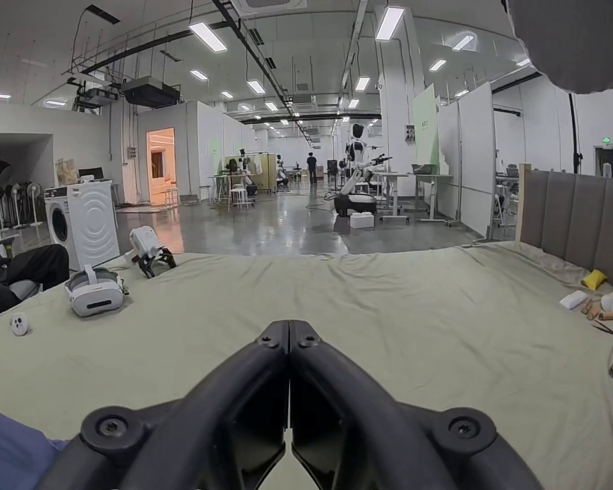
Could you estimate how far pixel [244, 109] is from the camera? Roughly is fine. 6.98 metres.
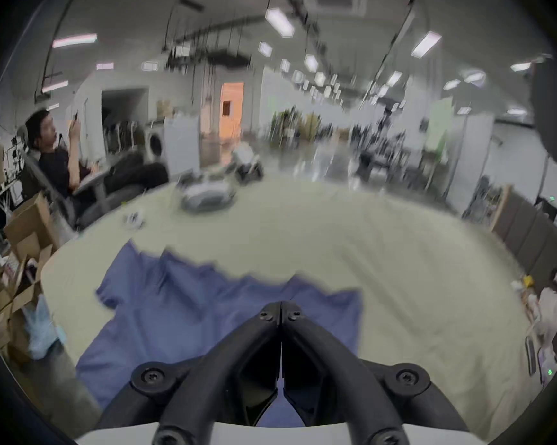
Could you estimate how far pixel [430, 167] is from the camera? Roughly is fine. 3.05 metres.
